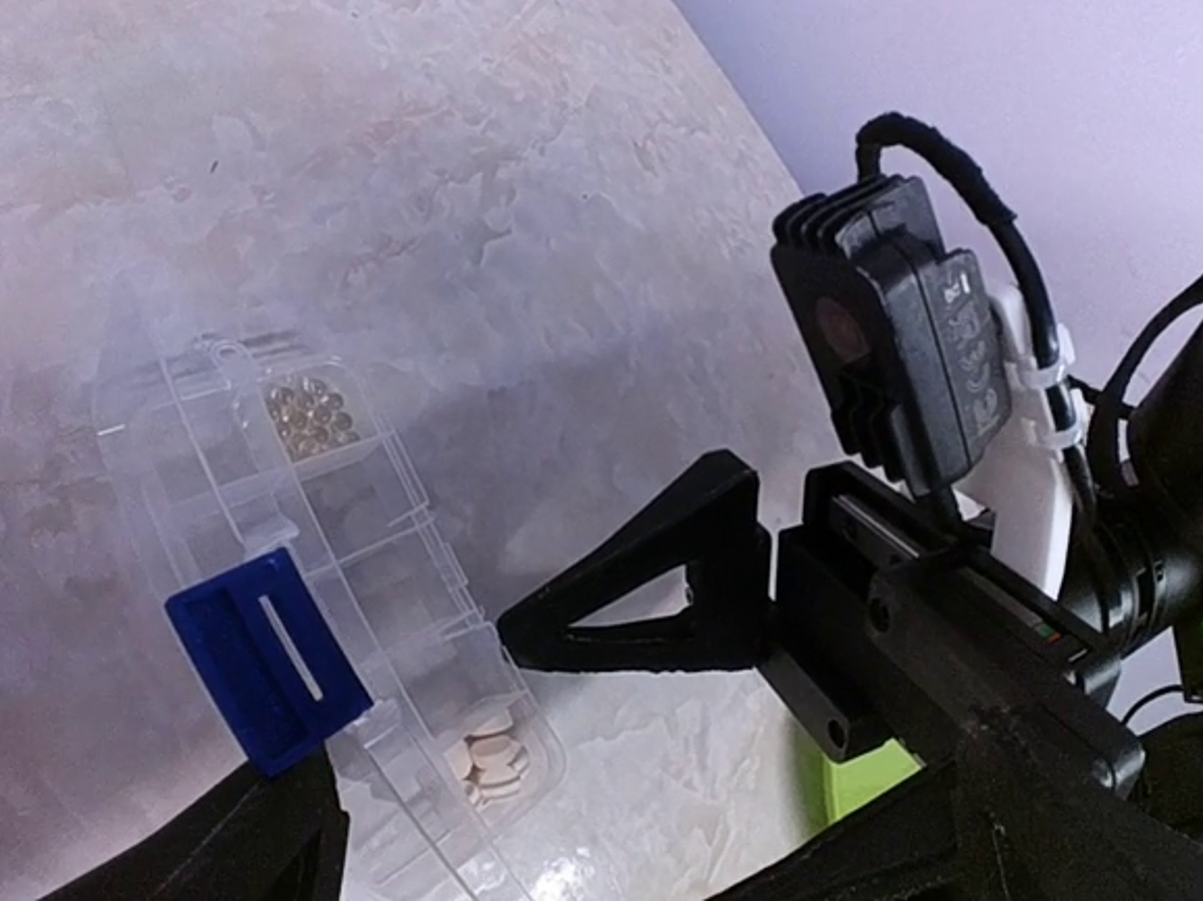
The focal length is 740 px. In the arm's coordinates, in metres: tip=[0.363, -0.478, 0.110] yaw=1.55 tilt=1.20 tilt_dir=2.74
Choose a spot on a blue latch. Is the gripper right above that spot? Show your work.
Blue latch: at (267, 656)
Going straight down, the gripper lands at: (369, 782)
Error right in the image ≈ -0.050 m
Error up in the image ≈ 0.008 m
Image right, in the arm's axes = (cos(yaw), sin(yaw)) = (cos(1.55), sin(1.55)) = (0.021, 1.000)
Image up, in the arm's axes = (-sin(yaw), cos(yaw)) = (-1.000, 0.021)
Move = error right · image right + error up · image up = -0.050 · (0.021, 1.000) + 0.008 · (-1.000, 0.021) = (-0.009, -0.050) m
Goal = tip + move = (0.363, -0.478) + (-0.009, -0.050) = (0.354, -0.528) m
Length of the move = √((-0.009)² + (-0.050)²) = 0.051 m
Lined up (within 0.02 m)? 0.051 ≥ 0.02, so no
